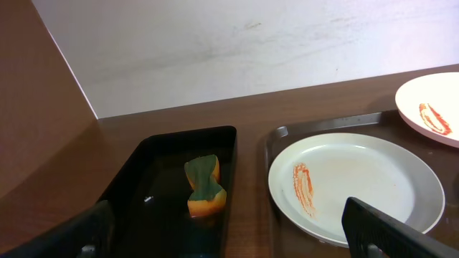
jaw tip to the sponge near 203,187 distance ... 9 inches
